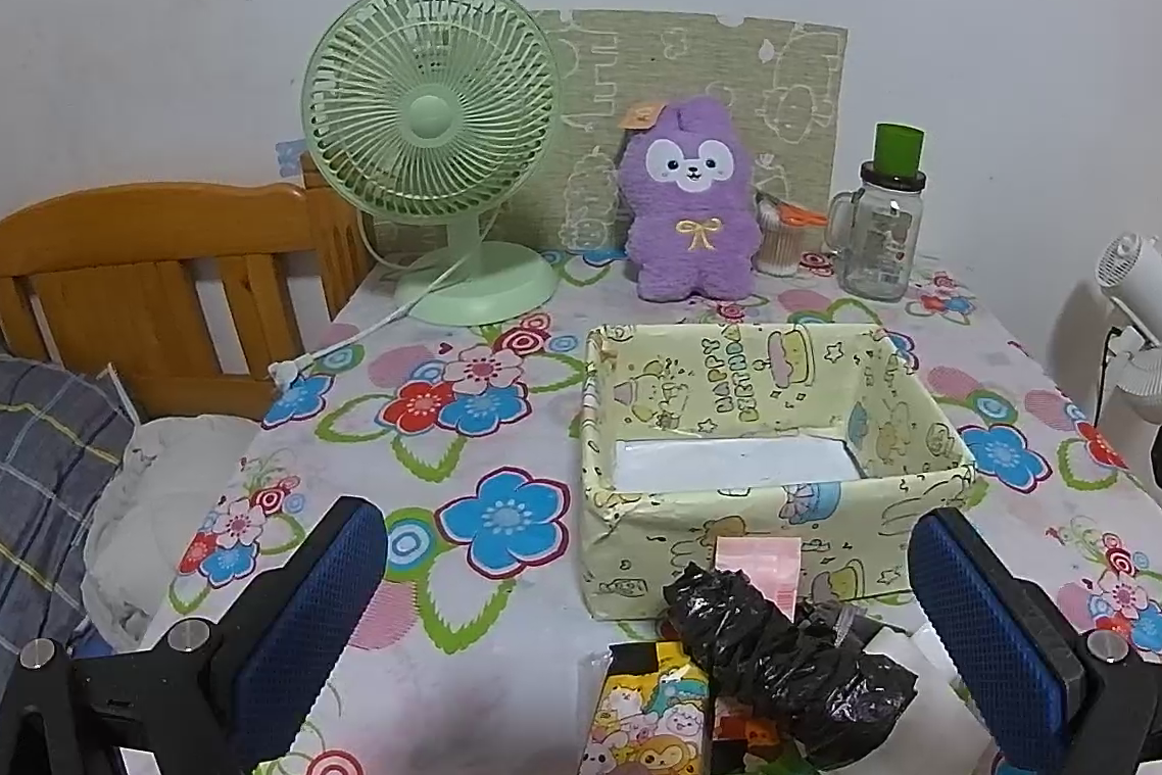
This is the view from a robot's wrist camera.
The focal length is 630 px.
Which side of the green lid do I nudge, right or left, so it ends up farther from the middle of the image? left
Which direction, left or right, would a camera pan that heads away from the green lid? left
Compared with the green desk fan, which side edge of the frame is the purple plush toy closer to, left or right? right
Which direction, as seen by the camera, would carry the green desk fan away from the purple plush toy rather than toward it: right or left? left
